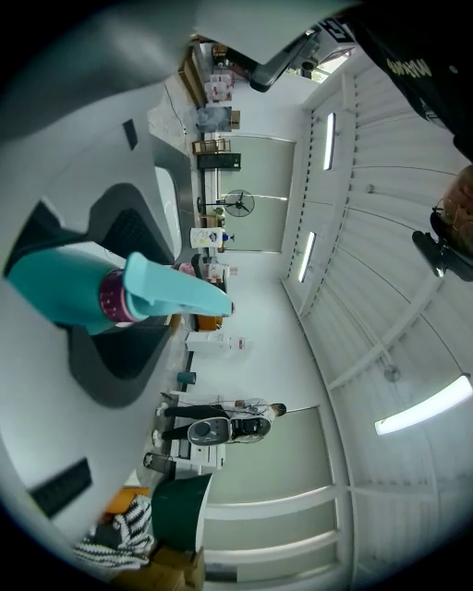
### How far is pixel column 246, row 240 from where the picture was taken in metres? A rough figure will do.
4.2 m

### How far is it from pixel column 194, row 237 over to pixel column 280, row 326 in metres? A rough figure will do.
3.2 m

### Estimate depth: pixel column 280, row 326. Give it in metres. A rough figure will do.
3.4 m

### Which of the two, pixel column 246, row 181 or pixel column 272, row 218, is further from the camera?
pixel column 272, row 218

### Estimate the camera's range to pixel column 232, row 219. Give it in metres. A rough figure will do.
3.8 m

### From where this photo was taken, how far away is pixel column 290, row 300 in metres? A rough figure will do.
4.1 m

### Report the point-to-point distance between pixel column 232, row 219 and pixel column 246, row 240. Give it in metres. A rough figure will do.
0.8 m

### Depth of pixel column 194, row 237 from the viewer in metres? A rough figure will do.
0.6 m

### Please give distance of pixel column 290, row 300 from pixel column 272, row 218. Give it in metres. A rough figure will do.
2.6 m

